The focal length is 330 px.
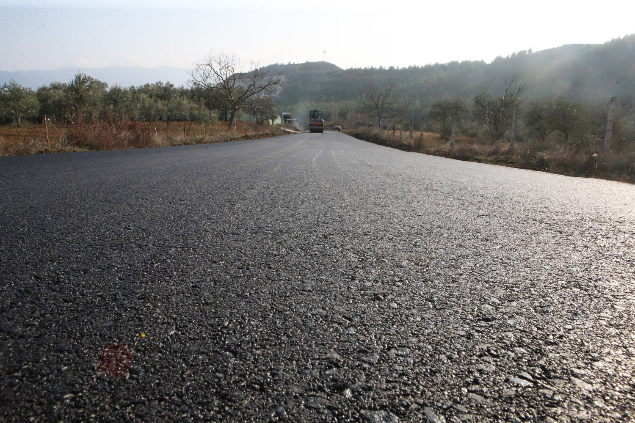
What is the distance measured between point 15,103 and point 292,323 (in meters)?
52.5

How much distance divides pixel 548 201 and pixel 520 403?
13.8 feet

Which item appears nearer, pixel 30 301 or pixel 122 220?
pixel 30 301

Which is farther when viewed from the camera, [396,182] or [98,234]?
[396,182]

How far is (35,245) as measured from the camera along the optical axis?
2.30m

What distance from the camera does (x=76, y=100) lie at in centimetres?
3034

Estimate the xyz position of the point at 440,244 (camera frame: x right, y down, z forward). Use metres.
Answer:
(0.93, 0.25, 2.51)

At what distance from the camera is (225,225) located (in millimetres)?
2875

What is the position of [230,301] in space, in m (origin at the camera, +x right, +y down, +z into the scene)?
(-0.41, 0.42, 1.56)

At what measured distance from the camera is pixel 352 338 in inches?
51.3

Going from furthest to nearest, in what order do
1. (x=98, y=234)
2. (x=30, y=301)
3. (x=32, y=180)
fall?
(x=32, y=180), (x=98, y=234), (x=30, y=301)

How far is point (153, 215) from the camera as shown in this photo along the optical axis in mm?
3170

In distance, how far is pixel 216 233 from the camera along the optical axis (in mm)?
2637

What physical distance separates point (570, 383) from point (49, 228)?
134 inches

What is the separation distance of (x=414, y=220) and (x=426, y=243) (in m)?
0.73

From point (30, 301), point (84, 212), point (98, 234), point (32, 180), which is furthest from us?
point (32, 180)

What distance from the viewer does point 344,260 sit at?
2129 millimetres

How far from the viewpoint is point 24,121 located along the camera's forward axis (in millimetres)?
40438

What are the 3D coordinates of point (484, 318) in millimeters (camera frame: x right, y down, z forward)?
(744, 477, 1483)

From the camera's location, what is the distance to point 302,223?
3.01 m

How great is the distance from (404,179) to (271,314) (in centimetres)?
511

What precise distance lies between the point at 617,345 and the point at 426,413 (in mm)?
942
